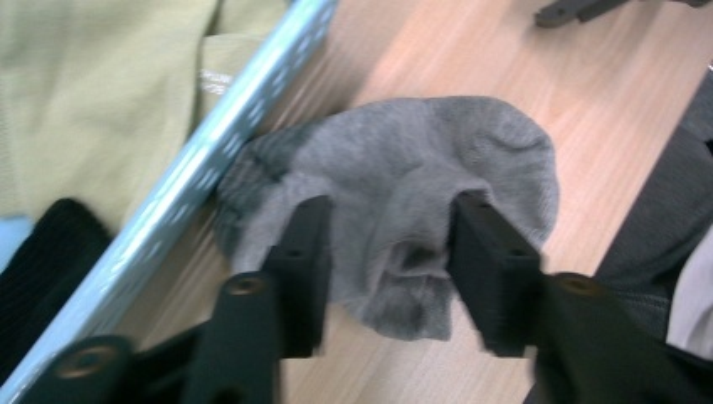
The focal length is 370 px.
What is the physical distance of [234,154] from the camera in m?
0.14

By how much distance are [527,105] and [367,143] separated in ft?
0.36

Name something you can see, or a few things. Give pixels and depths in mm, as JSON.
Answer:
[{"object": "yellowish cloth", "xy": [93, 93], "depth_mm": 137}, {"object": "sock", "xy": [404, 194], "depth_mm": 121}]

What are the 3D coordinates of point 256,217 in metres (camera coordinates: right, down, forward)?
(-0.038, 0.006, 0.138)

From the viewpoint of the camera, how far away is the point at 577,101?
203mm

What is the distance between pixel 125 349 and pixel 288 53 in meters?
0.07

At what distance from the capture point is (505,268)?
0.07 meters

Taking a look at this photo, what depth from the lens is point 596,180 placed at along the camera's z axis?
0.20m

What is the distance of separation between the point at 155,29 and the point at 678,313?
38.7 cm

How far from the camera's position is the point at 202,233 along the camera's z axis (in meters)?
0.16

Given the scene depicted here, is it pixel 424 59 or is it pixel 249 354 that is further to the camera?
pixel 424 59

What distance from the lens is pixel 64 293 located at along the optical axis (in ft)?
0.43

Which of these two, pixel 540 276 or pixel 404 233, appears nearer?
pixel 540 276

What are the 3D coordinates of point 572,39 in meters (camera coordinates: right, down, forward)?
(0.121, -0.091, 0.203)

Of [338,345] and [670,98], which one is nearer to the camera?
[338,345]

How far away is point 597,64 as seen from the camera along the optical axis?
8.12 inches

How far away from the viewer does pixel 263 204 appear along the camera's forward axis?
5.48 inches

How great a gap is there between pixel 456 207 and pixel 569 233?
13.6cm
